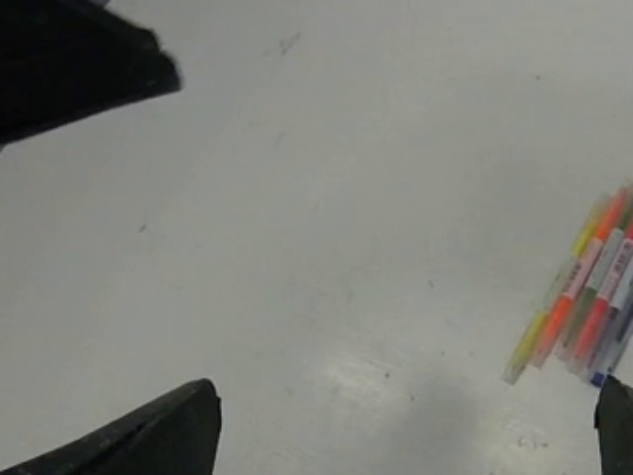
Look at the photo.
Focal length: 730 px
**Let me know the depth of the spot at pixel (239, 168). In millimeters, please. Reply in plain English.**
The depth is 667 mm.

**Determine whether the spot at pixel (285, 25) is positioned at a distance of less than 500 mm from the camera.**
No

**Compute the depth of the spot at pixel (624, 366) in camera coordinates. In millimeters, please. Reply in plain English.**
Roughly 453 mm.

**what is distance of the spot at pixel (64, 159) to the camera
In millimeters, please. Reply in plain English.**
Roughly 763 mm.

**So how far away from us is the spot at pixel (131, 203) in this picture? In millimeters, please. Reply in plain English.**
Estimated at 699 mm.

**camera to the spot at pixel (483, 248) distance pls
In millimeters, please. Reply in plain English.**
About 535 mm.

**What depth would a depth sensor at the camera report for the spot at pixel (274, 86)? In millimeters, please. Reply in plain English.**
I'd say 697 mm.

